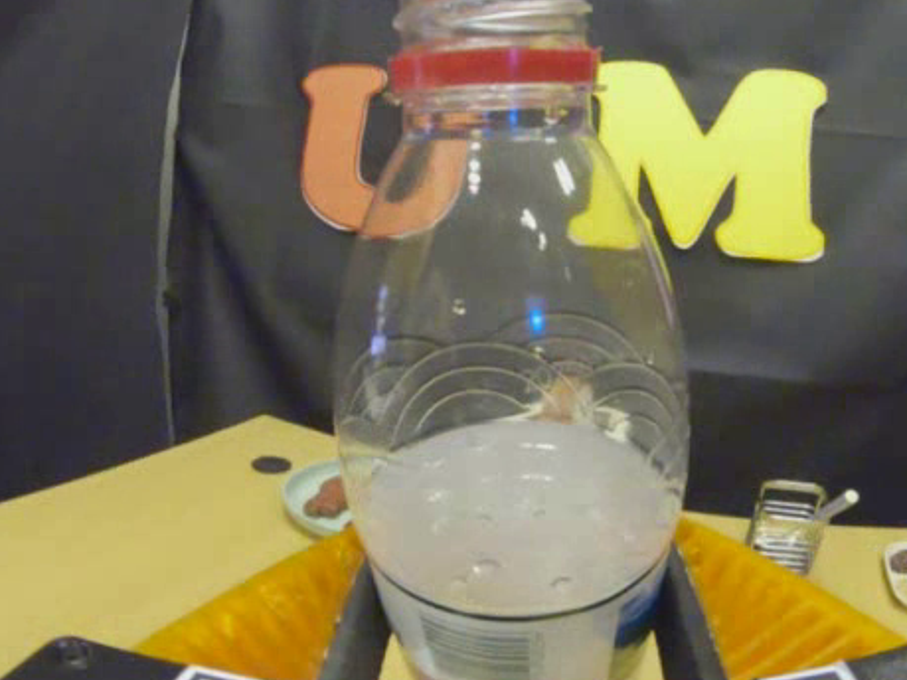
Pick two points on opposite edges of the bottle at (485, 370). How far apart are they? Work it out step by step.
Real size ~ 5.2 cm
Edges: (340, 370), (684, 370)
Apparent size = 684 - 340 = 344 px
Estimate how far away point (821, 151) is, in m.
0.78
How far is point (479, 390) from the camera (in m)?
0.09
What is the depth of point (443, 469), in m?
0.09
